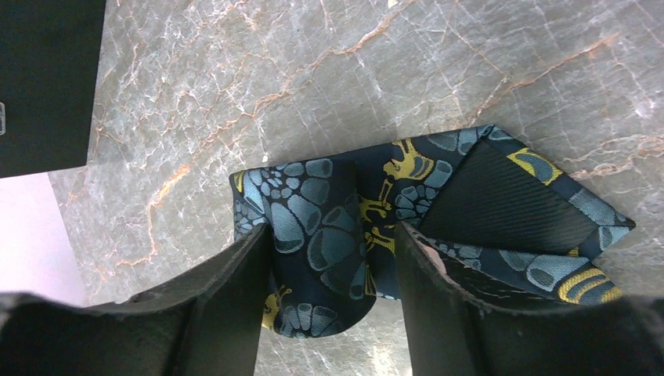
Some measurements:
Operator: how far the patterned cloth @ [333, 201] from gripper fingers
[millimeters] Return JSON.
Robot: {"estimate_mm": 27}
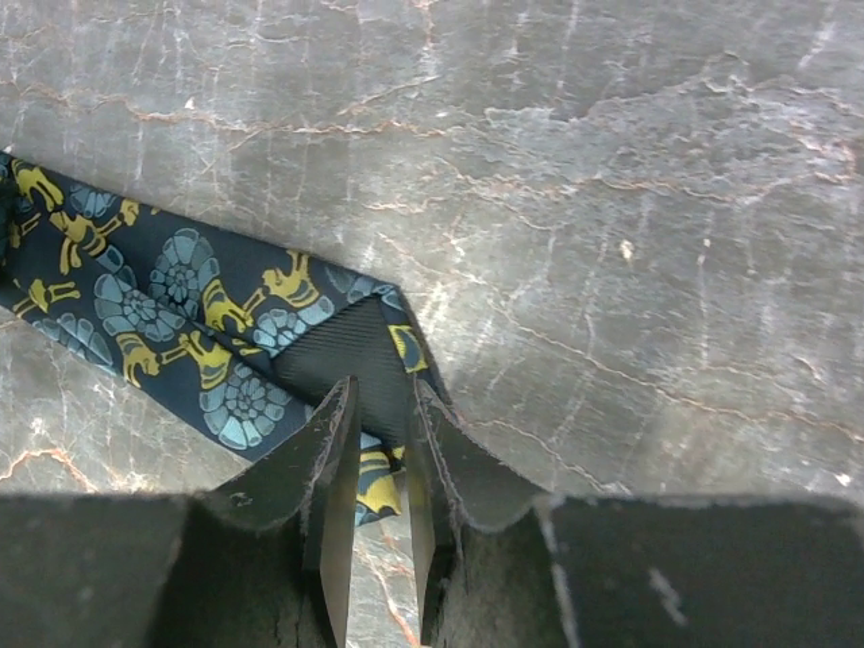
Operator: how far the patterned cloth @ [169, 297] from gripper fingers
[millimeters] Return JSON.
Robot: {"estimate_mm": 113}
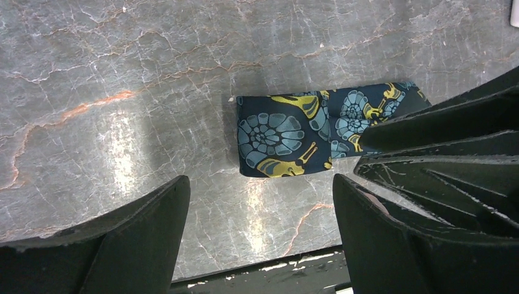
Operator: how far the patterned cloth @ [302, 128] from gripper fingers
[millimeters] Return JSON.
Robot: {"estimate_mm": 66}
